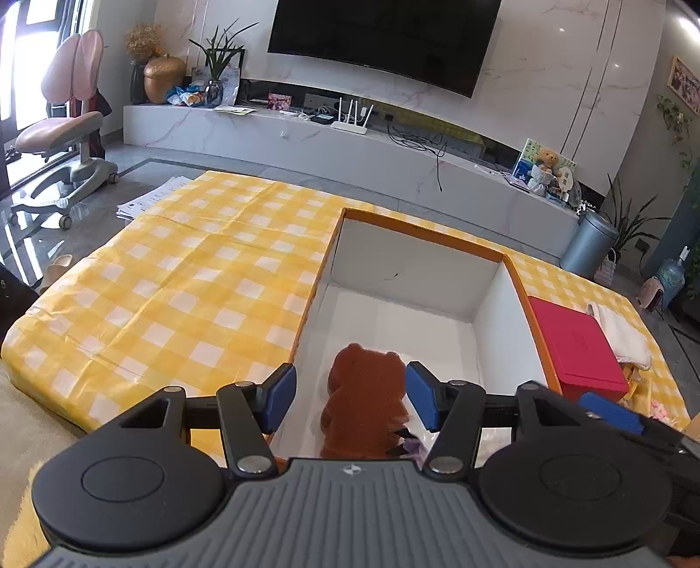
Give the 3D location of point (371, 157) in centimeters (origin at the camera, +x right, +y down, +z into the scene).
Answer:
(10.9, -71.3, 163.7)

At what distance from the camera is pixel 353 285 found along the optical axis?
0.419 m

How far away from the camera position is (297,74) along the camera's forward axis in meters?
1.615

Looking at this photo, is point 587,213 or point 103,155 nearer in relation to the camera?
point 103,155

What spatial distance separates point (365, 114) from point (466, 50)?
0.697 meters

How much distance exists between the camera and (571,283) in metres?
0.620

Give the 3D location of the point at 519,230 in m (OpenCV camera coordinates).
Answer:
(0.984, -0.360, 1.709)

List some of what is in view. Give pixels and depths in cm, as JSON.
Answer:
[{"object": "white storage box", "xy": [411, 267], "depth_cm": 39.2}, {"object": "orange-rimmed box", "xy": [486, 323], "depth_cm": 38.2}, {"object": "red box", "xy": [575, 350], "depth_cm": 25.3}, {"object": "brown plush bear", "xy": [365, 404], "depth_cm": 26.1}, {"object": "yellow checked cloth", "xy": [184, 289], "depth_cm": 35.9}]

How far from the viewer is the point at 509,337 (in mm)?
314

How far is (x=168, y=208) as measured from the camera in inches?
19.31

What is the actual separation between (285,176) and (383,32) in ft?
3.208

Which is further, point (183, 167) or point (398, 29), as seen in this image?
point (183, 167)

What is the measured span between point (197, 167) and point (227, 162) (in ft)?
0.605

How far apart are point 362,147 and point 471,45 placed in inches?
33.66

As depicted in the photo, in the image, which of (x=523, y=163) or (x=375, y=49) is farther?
(x=523, y=163)

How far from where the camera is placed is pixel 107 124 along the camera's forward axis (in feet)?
5.303

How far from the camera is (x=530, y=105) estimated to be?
4.820 ft

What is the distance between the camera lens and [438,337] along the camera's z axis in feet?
1.276
